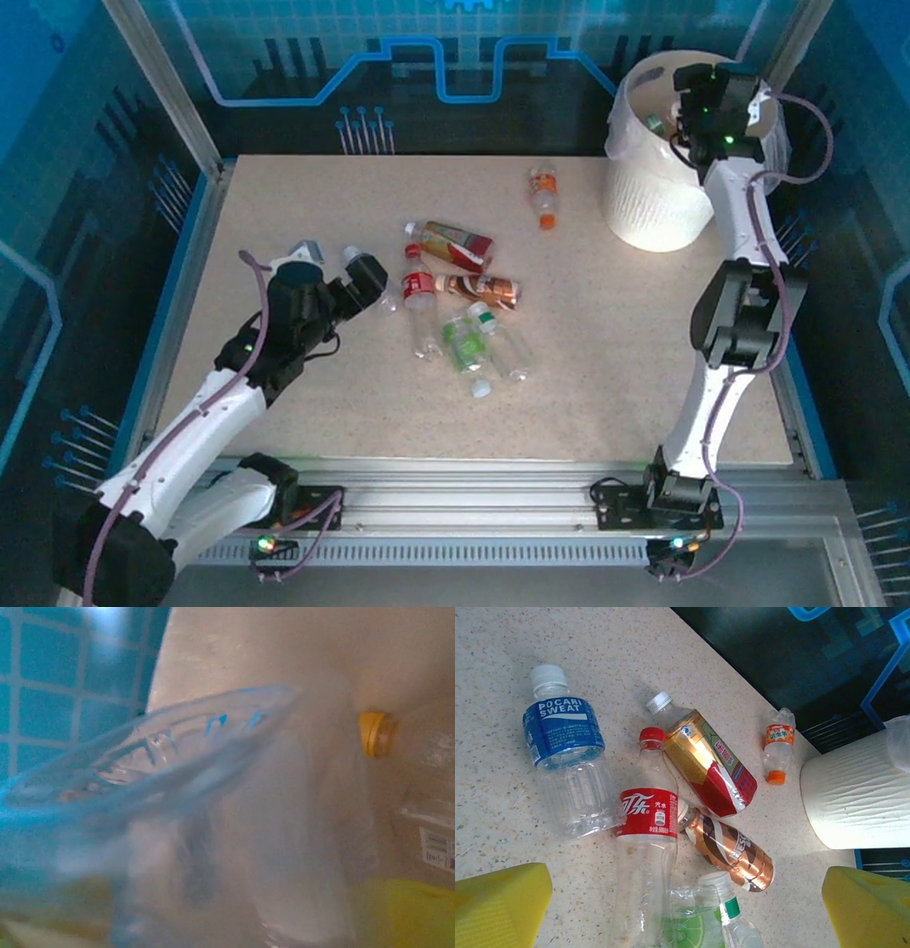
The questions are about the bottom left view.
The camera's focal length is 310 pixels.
**For this image, is the camera closer to the spot at pixel (17, 739) or not, when compared with the spot at pixel (449, 908)? Write 1 for yes and 0 for no.**
0

**For this image, is the camera closer to the spot at pixel (304, 720) or not, when compared with the spot at pixel (248, 631)? Write 1 for yes and 0 for no.**
0

**If I'm looking through this camera, how far away is the yellow-capped bottle at pixel (428, 768)? A rough figure will do. Use a full sentence.**
From the lens, the yellow-capped bottle at pixel (428, 768) is about 199 millimeters away.

**Depth estimate for the spot at pixel (330, 850), please. A rough figure will do. Use a full sentence.**
The range from the camera to the spot at pixel (330, 850) is 227 millimeters.

**Estimate how far from the lens the spot at pixel (8, 751) is. A rough figure will do. Use a full sentence.**
The camera is separated from the spot at pixel (8, 751) by 209 millimeters.

**If I'm looking through this camera, how far away is the spot at pixel (123, 666)? A rough figure will do. Use a full sentence.**
The estimated depth of the spot at pixel (123, 666) from the camera is 212 millimeters.

**Estimate the distance that separates the yellow-capped bottle at pixel (428, 768) and the spot at pixel (248, 631). A rough figure will do. Use a full sentence.**
The straight-line distance between the yellow-capped bottle at pixel (428, 768) and the spot at pixel (248, 631) is 145 millimeters.

